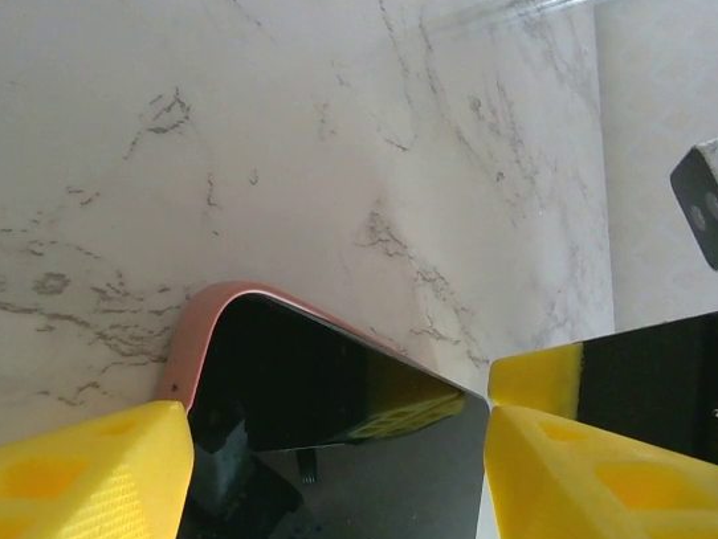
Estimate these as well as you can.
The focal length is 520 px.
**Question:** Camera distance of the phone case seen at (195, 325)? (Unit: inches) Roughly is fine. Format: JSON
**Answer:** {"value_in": 4}

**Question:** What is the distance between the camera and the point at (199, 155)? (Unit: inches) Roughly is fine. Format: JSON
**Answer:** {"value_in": 5}

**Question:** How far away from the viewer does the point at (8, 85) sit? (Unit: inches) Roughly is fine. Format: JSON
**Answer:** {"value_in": 3}

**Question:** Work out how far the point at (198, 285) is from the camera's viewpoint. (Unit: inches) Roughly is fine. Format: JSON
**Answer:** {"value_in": 4}

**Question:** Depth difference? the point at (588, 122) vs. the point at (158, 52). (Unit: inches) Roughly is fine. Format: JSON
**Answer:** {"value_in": 19}

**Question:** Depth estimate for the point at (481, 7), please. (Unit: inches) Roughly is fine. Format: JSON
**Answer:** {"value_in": 12}

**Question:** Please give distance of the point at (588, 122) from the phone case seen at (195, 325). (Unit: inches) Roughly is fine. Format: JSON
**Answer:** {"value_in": 23}

